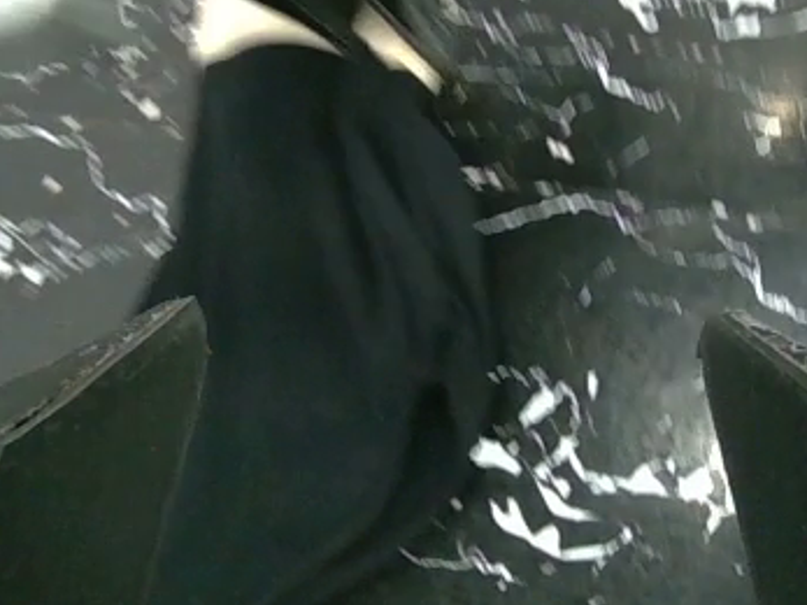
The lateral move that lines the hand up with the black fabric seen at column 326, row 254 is 42 mm to the left.
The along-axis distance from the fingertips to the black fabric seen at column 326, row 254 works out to 98 mm.
